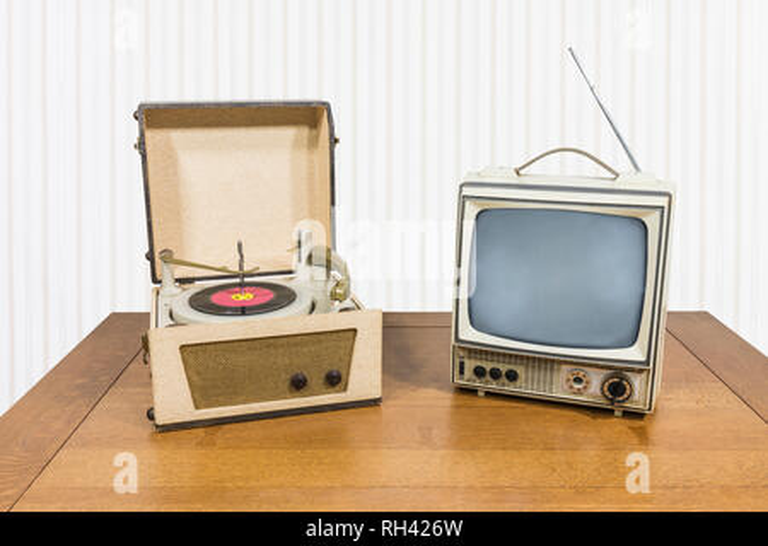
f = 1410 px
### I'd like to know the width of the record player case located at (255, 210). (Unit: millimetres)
320

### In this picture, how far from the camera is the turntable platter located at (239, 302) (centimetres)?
222.8

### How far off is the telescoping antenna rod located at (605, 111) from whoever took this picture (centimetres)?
224.4

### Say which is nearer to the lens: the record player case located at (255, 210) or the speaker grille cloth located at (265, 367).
speaker grille cloth

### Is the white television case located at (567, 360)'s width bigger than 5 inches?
yes

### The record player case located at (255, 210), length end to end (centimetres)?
54.9

